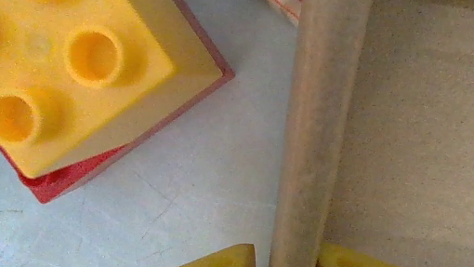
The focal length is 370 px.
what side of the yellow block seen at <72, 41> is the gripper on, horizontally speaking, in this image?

right

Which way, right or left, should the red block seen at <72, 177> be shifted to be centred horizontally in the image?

right

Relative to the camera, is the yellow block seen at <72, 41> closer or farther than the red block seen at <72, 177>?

closer

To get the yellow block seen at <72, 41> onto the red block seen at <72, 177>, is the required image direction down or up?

down

